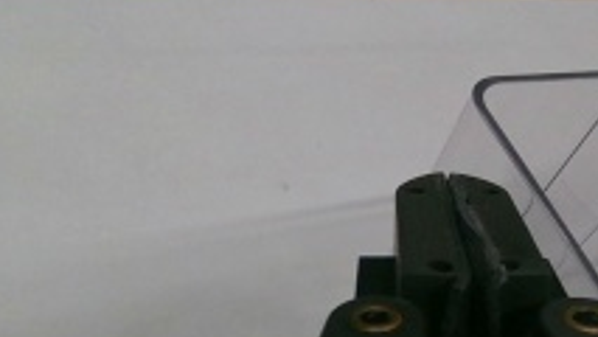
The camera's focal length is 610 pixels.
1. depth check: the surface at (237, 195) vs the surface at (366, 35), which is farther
the surface at (366, 35)
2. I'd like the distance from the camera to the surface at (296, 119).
24.0 centimetres
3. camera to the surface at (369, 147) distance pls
23.7 centimetres
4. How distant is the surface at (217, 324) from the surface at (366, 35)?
15.9 centimetres
